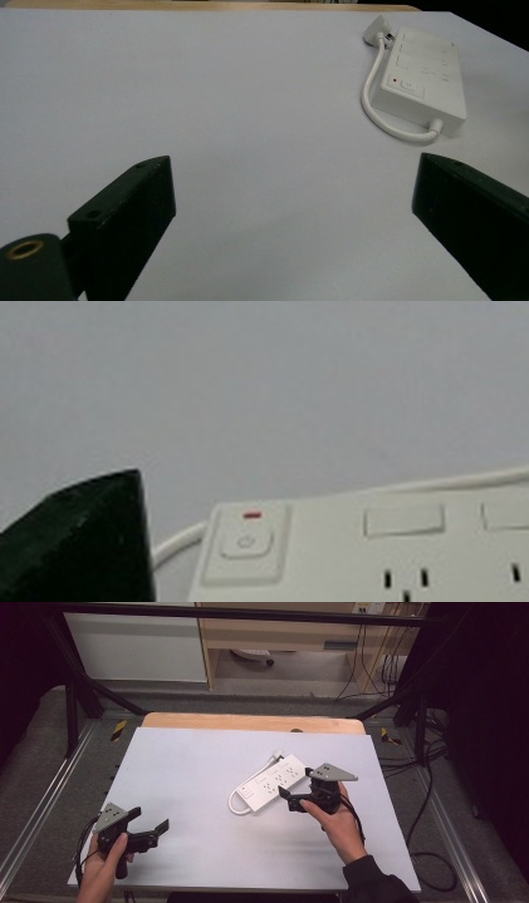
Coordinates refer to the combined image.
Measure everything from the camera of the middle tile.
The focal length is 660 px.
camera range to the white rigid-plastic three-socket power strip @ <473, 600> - 205mm.
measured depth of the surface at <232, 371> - 383mm.
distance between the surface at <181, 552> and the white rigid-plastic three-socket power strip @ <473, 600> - 128mm.
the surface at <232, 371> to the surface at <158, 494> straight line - 100mm.
